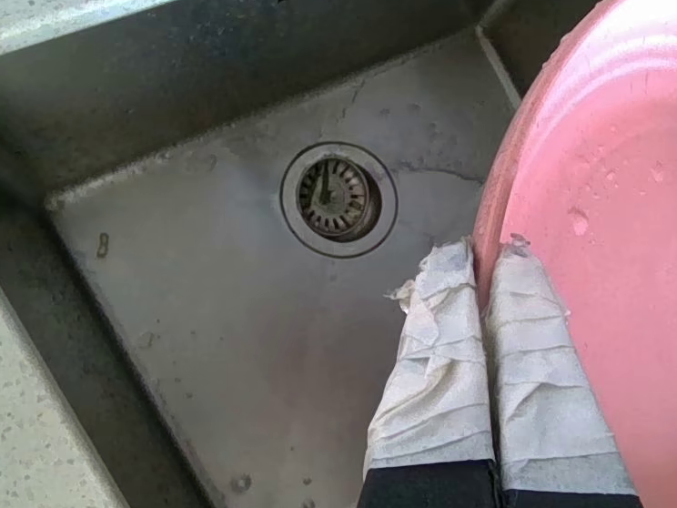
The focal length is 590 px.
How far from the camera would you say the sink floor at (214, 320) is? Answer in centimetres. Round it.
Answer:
Approximately 56 centimetres.
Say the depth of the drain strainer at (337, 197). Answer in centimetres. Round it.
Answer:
61 centimetres, roughly.
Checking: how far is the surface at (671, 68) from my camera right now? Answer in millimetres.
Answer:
Somewhere near 172 millimetres.
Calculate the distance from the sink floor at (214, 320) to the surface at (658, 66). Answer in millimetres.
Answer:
approx 456 millimetres
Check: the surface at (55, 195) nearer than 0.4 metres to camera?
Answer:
no
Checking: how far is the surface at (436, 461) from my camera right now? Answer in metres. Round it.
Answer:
It's roughly 0.08 metres from the lens.
